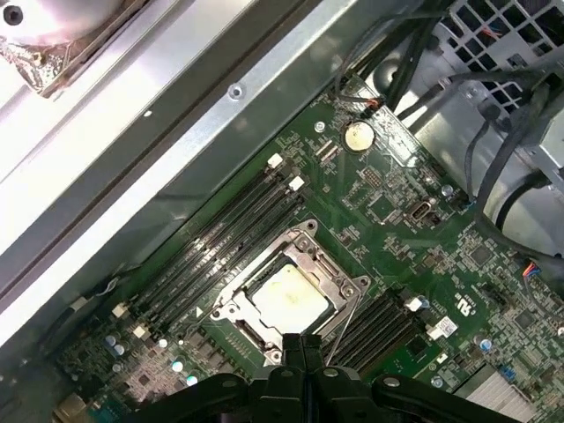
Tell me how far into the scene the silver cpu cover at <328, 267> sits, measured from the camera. About 0.245 meters.
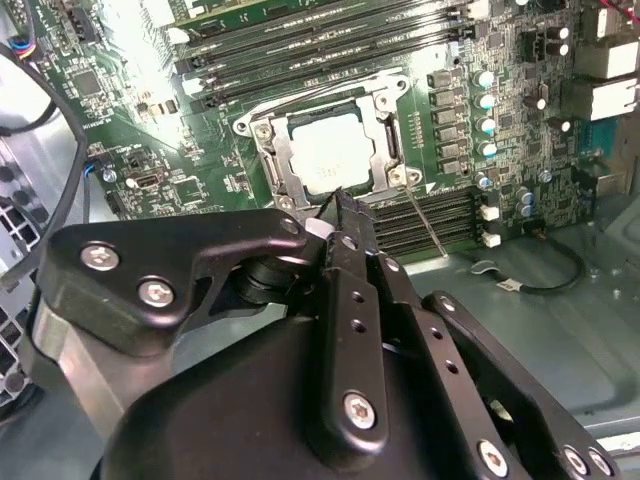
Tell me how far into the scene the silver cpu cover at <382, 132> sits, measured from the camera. About 0.228 meters.
